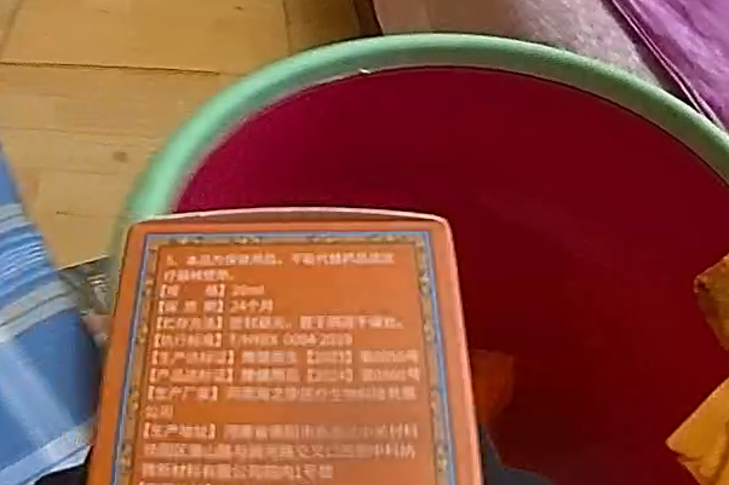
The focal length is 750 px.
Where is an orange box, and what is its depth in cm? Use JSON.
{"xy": [288, 446], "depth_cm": 8.0}
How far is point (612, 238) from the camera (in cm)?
31.6
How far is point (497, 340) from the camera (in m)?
0.41
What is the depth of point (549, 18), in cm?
65.1
